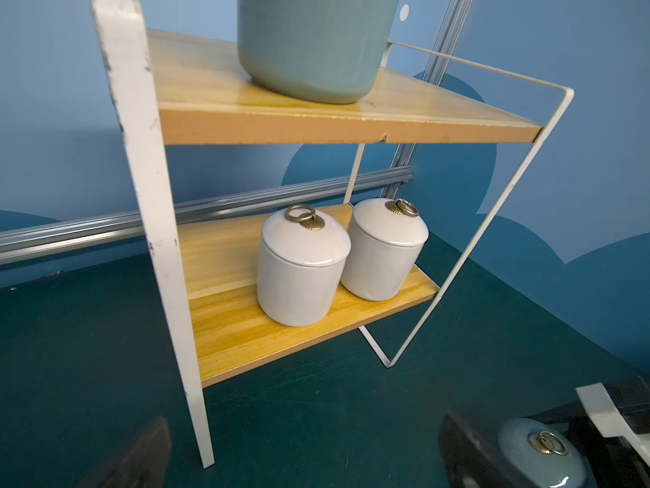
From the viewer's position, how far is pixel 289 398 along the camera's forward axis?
1.116ft

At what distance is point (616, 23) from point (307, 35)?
706mm

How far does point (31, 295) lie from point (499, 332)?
764 mm

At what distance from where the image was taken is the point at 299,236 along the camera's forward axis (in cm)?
20.4

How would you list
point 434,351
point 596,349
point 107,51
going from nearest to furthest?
point 107,51 < point 434,351 < point 596,349

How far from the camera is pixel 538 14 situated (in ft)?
1.948

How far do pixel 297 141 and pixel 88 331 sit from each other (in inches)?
15.87

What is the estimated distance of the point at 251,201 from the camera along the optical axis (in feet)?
1.776

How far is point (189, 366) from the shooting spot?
0.545 feet

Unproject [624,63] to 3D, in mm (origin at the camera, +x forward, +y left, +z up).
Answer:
(531, -513, 290)

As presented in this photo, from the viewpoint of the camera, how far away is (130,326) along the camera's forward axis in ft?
1.164

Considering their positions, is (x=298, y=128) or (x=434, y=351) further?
(x=434, y=351)

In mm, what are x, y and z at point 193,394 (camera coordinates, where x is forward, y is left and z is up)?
(186, 96, -102)

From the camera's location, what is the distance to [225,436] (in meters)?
0.293

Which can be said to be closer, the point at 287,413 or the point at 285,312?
the point at 285,312

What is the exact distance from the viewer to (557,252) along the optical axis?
650mm

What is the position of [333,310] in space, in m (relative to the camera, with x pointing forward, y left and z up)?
(0.265, -0.007, -0.061)

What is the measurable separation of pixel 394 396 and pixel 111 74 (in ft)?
1.377

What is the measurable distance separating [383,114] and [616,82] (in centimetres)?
65.8

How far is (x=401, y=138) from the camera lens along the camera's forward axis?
0.151 metres

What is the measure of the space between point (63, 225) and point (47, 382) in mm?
200

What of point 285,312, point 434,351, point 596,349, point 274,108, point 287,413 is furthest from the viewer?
point 596,349

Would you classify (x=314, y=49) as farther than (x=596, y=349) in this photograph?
No
